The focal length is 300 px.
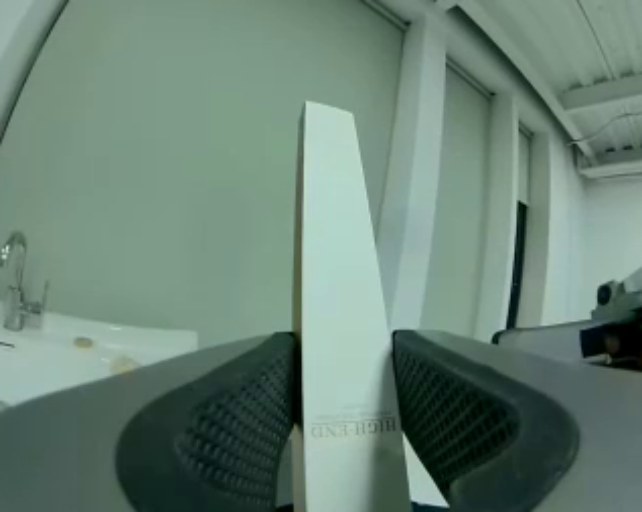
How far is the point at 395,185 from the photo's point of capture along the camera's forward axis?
4.743ft

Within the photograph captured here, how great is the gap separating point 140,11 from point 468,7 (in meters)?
1.756

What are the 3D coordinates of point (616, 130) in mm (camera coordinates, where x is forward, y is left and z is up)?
(2442, -3452, 1273)

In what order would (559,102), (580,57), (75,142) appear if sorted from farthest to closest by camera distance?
(559,102) > (580,57) > (75,142)

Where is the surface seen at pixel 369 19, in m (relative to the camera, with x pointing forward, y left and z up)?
(1.340, -0.261, 1.293)

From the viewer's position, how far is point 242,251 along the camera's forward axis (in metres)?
1.135

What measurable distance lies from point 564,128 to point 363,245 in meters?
3.840

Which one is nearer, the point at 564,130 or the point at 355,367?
the point at 355,367

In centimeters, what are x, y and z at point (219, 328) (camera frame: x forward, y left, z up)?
(112.0, 36.9, -27.5)

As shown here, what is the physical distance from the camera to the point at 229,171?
107.2 centimetres

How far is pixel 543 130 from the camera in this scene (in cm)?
240.1

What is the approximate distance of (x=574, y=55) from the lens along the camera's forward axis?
1.618 m

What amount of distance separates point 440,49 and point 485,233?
1.303 m

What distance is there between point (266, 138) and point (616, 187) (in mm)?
4451

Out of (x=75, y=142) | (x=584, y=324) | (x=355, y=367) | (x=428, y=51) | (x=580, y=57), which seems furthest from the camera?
(x=580, y=57)

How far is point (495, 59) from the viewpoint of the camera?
172.3 cm

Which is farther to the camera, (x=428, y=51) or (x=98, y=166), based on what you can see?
(x=428, y=51)

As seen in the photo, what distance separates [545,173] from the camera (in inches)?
95.16

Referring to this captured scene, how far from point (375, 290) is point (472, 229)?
83.40 inches

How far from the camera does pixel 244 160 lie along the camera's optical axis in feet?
3.587

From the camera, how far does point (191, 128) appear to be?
38.31 inches

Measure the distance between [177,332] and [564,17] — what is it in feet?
9.201

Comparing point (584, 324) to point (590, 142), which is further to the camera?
point (590, 142)
